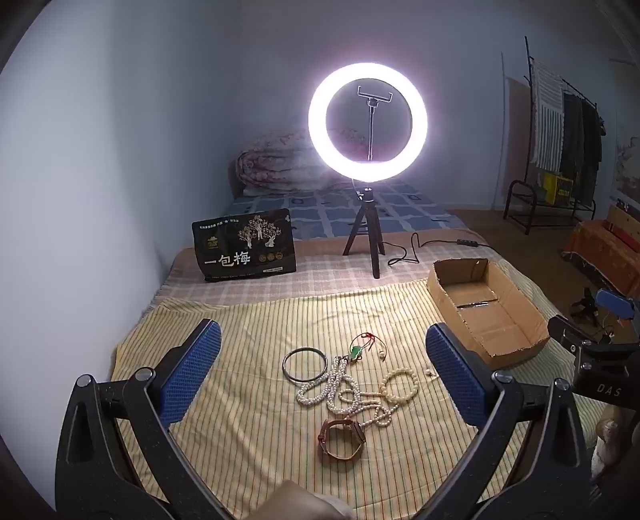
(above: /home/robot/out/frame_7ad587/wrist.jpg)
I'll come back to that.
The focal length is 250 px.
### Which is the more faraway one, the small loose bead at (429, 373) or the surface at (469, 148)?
surface at (469, 148)

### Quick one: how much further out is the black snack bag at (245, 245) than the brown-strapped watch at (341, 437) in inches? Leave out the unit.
11.8

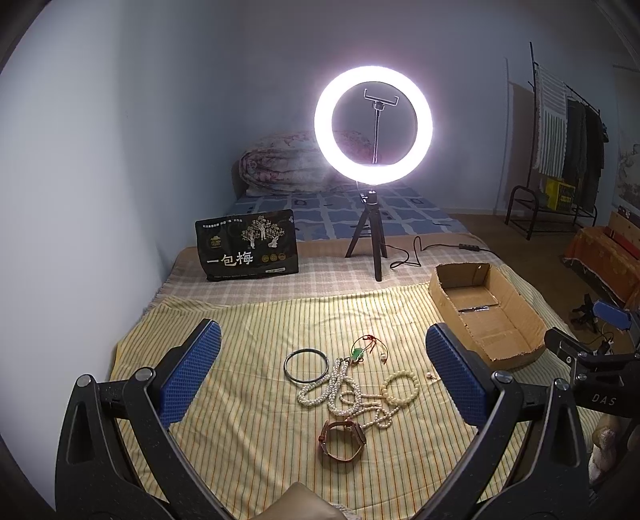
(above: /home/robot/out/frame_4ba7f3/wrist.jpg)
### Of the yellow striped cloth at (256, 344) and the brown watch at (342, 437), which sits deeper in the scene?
yellow striped cloth

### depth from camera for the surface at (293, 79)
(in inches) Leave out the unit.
51.5

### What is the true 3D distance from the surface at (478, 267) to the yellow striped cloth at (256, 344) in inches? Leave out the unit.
19.4

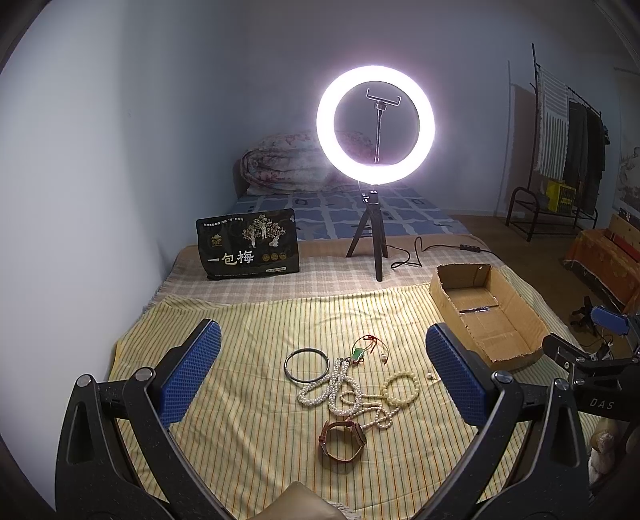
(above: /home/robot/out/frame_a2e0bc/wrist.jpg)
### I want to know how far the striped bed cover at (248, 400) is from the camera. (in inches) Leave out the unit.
11.6

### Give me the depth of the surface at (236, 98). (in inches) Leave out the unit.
44.7

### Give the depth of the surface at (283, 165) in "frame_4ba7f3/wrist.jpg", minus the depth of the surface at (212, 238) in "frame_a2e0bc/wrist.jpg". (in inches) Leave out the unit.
25.9

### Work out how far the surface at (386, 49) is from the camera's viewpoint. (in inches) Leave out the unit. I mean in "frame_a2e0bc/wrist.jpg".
49.2

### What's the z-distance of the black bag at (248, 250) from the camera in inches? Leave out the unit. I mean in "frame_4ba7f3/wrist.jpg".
21.8

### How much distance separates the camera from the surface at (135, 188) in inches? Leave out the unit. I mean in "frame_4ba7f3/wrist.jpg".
16.9

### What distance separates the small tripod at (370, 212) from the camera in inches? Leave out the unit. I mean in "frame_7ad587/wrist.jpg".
21.6

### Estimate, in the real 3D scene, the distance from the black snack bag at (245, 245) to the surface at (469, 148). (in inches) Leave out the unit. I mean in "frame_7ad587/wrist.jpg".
78.8

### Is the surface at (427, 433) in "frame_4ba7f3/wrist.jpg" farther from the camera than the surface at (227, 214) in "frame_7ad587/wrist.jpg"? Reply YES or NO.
NO

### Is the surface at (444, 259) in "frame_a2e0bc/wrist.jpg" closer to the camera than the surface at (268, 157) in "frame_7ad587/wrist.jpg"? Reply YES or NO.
YES

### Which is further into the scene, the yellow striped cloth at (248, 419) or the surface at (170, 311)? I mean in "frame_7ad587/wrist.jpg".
surface at (170, 311)

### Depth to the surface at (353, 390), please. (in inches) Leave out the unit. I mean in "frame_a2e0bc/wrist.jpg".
12.4

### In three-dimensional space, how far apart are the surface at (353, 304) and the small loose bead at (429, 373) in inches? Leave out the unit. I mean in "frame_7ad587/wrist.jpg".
8.0

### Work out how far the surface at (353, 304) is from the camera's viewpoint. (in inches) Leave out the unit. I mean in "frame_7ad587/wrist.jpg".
18.7

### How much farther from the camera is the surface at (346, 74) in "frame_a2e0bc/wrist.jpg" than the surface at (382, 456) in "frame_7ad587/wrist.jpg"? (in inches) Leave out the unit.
6.3

